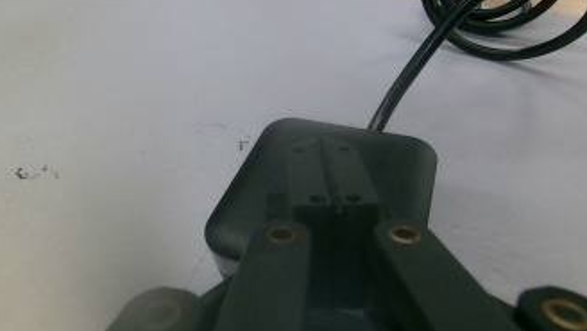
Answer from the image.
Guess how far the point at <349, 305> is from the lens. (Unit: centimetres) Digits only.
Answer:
8
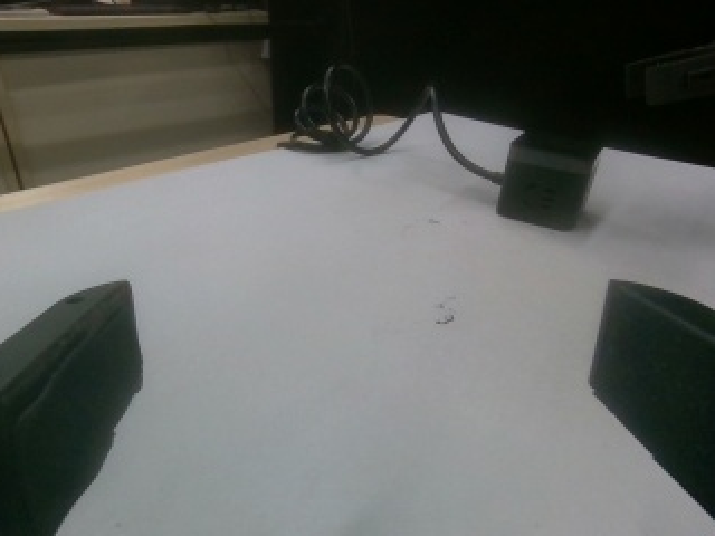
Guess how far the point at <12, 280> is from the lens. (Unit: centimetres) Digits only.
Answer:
27
